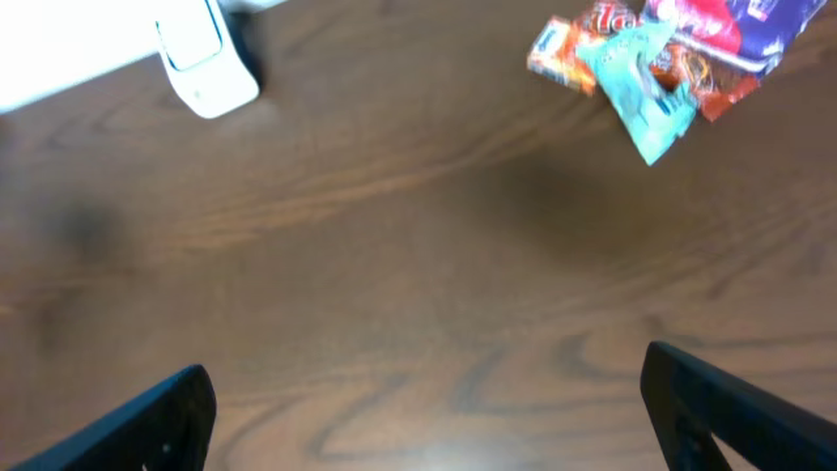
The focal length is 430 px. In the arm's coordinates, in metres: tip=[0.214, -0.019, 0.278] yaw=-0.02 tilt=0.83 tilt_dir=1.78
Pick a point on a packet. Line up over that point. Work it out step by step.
Packet: at (658, 111)
Where the gripper would land: (497, 399)
Gap right in the image ≈ 0.156 m
Gap up in the image ≈ 0.234 m
Image right, in the arm's axes = (cos(yaw), sin(yaw)) = (cos(-0.02), sin(-0.02)) = (1.000, -0.020)
Image up, in the arm's axes = (-sin(yaw), cos(yaw)) = (0.020, 1.000)
Move = gap right × image right + gap up × image up = 0.156 × (1.000, -0.020) + 0.234 × (0.020, 1.000) = (0.161, 0.231) m
New position = tip + move = (0.214, -0.019) + (0.161, 0.231) = (0.375, 0.212) m
Distance to move = √(0.161² + 0.231²) = 0.282 m
Lined up before the move (within 0.02 m)? 0.282 ≥ 0.02, so no
